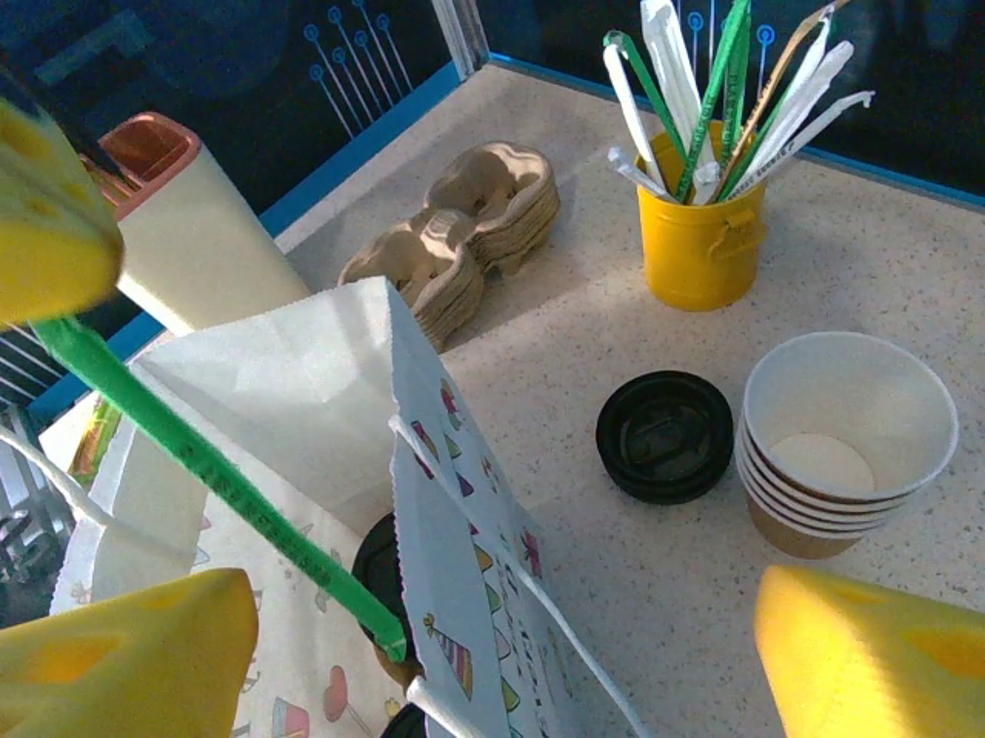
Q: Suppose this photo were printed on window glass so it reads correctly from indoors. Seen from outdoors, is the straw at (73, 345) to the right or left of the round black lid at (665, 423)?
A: Right
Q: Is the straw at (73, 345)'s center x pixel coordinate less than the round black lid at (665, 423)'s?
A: Yes
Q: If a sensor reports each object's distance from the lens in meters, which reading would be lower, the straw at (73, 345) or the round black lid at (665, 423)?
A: The straw
